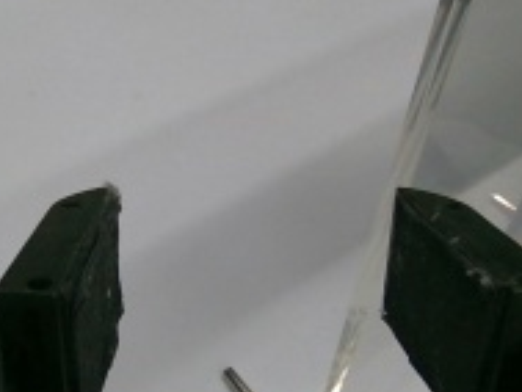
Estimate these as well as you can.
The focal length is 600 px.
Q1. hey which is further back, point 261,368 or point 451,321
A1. Point 261,368

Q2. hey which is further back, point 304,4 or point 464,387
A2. Point 304,4

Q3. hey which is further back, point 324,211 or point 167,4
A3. Point 167,4

